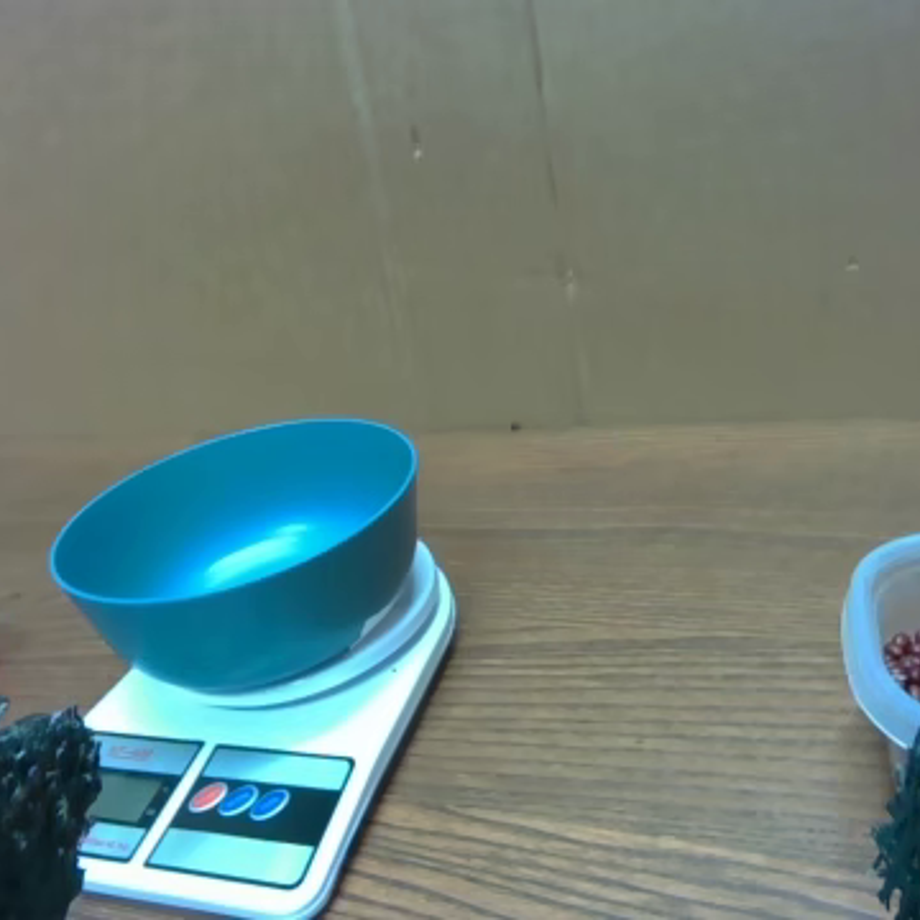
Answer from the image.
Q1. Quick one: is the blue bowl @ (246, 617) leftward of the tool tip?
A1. Yes.

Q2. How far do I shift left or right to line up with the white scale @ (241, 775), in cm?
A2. Left: 10.8 cm.

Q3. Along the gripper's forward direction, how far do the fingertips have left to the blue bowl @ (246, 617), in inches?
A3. About 7.6 in.

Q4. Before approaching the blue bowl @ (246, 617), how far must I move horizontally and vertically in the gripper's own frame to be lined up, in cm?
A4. Left: 10.1 cm, then down: 11.8 cm.

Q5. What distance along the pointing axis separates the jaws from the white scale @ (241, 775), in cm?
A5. About 17.9 cm.

